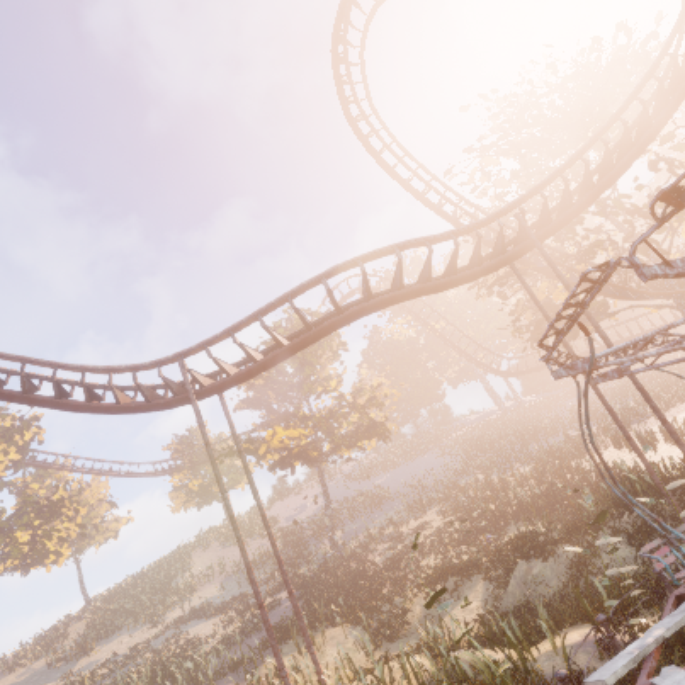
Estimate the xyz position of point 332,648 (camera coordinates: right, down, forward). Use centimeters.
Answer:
(-45, 1133, 2083)

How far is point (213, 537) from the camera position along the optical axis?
59.1m

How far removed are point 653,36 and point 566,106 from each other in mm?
4658

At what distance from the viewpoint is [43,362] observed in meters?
14.7

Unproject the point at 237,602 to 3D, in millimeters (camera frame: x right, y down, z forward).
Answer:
(-6704, 16202, 34674)

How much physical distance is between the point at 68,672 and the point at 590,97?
4576cm

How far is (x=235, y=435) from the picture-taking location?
1615 cm

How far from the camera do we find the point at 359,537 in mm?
38524

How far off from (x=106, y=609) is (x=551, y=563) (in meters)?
43.9

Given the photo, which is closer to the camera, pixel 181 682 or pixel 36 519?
pixel 181 682

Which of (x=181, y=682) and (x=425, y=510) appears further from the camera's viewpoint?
(x=425, y=510)

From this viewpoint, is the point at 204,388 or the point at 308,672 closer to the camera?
the point at 204,388

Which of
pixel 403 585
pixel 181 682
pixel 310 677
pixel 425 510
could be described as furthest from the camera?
pixel 425 510

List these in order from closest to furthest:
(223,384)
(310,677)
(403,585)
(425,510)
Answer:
(223,384) < (310,677) < (403,585) < (425,510)

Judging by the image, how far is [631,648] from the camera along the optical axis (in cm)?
673

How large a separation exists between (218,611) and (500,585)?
2218 centimetres

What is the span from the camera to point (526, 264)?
25329 millimetres

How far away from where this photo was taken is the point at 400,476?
181 ft

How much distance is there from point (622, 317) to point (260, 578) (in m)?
66.8

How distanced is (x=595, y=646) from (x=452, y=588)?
32.3ft

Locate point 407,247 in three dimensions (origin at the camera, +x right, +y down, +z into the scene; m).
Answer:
(1.71, -2.61, 14.74)

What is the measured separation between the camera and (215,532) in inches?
2353

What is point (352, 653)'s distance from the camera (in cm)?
2005
